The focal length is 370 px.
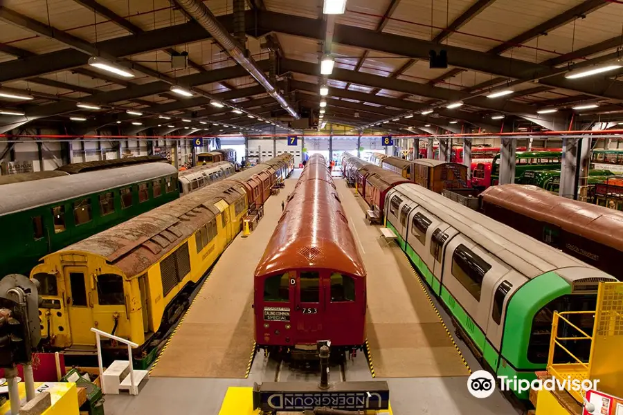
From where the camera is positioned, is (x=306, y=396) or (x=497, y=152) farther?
(x=497, y=152)

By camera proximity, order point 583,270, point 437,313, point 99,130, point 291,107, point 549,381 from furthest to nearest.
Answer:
point 99,130 → point 291,107 → point 437,313 → point 583,270 → point 549,381

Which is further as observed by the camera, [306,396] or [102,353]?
[102,353]

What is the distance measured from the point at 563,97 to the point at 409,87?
7.58 metres

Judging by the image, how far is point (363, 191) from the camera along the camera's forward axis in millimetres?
25625

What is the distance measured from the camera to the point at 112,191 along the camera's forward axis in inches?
510

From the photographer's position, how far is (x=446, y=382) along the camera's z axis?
22.3 ft

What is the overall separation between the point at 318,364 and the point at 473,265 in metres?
3.61

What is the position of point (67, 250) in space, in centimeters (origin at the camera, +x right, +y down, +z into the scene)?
(-431, 76, 661)

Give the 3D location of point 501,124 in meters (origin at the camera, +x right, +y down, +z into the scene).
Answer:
(12.04, -5.28, 23.67)

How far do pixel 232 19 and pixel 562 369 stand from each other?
10.7 m

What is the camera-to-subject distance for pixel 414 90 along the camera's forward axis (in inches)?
695

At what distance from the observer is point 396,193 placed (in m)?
15.6

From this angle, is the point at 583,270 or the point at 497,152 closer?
the point at 583,270

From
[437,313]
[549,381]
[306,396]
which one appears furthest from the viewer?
[437,313]

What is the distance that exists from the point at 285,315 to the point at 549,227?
8.24 meters

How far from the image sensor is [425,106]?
849 inches

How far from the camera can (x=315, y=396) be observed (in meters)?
3.86

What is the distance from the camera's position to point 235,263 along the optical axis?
42.9 ft

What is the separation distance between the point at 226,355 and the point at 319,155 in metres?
30.3

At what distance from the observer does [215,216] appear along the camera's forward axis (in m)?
12.1

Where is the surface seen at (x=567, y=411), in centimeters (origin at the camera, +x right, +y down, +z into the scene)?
(284, 226, 415)

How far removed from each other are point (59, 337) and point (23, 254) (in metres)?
2.87
